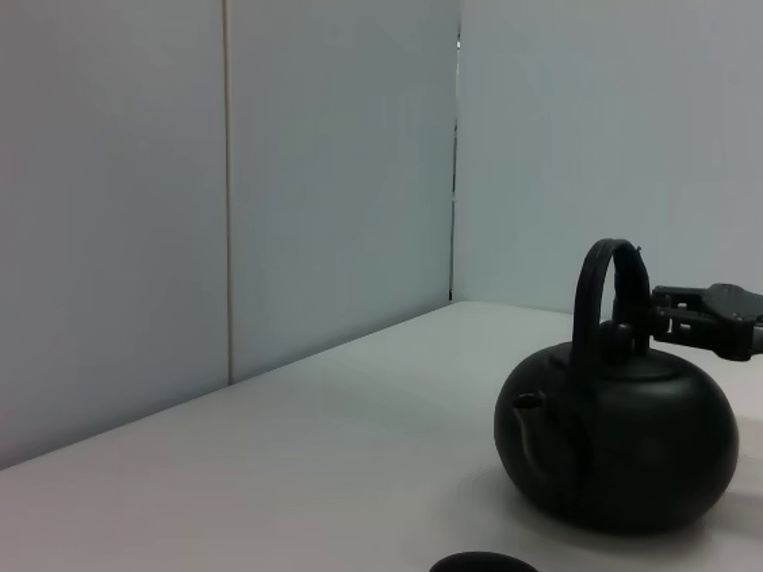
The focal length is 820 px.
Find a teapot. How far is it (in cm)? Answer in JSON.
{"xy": [616, 444], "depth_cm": 42.5}
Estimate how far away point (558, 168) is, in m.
0.95
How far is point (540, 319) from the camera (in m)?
0.94
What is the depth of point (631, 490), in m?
0.42
